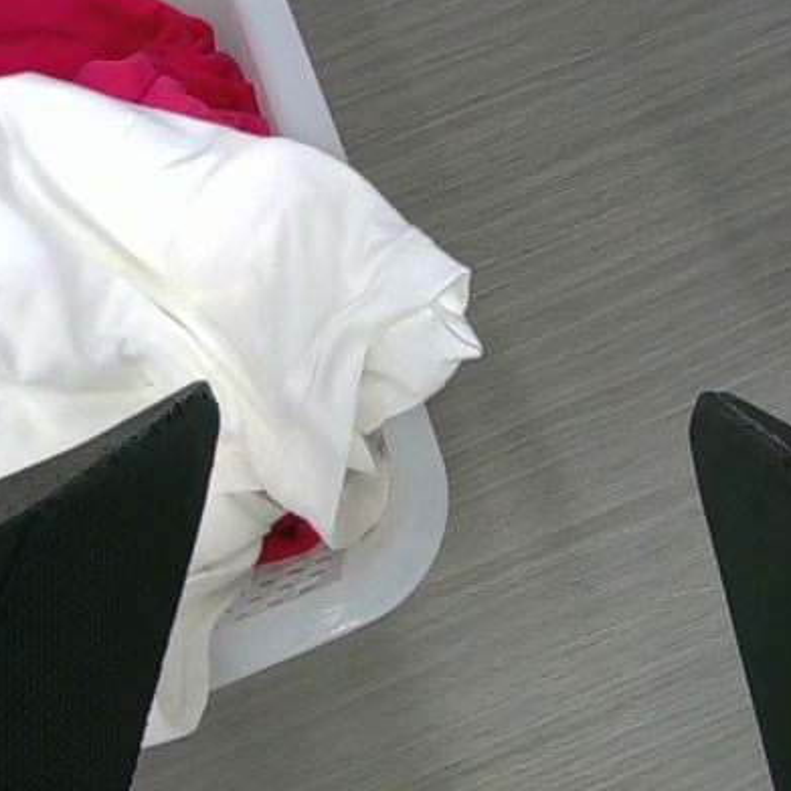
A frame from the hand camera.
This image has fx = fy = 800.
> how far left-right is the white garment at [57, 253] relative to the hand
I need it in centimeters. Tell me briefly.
11.1 centimeters left, roughly.
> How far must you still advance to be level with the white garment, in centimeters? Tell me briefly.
The white garment: 6.9 centimeters.
